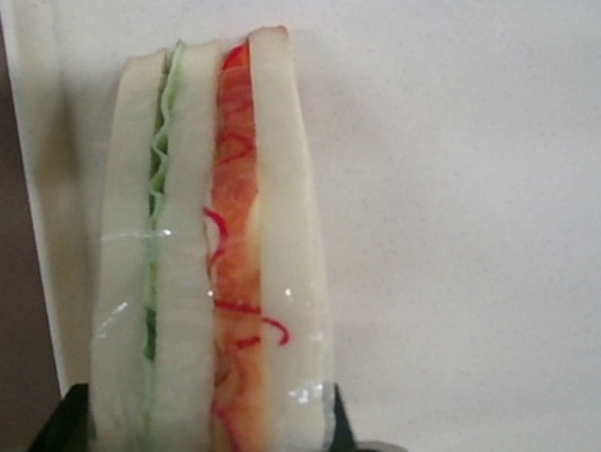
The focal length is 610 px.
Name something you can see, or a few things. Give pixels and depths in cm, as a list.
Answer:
- sandwich [209, 308]: 12.2 cm

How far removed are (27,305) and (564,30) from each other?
18.8 cm

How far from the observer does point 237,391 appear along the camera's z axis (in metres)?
0.12

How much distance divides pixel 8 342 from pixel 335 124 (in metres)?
0.13

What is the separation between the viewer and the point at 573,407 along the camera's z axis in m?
0.22

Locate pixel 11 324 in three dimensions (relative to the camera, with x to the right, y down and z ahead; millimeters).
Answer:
(-95, 32, 198)

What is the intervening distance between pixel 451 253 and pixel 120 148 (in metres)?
0.11

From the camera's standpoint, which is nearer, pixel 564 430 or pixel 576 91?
pixel 576 91

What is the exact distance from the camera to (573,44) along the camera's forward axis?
183mm

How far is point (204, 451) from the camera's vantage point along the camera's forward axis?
0.11 meters

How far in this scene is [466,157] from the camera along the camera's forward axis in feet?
0.63

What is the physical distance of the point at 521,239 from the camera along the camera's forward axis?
201 mm

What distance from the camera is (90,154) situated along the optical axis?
18.1cm

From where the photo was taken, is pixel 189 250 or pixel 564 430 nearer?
pixel 189 250

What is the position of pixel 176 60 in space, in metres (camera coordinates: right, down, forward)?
(-0.034, -0.045, 0.164)

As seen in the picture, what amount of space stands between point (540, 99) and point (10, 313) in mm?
182

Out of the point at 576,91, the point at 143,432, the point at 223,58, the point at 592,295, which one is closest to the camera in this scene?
the point at 143,432

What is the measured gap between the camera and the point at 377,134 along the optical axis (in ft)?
0.61
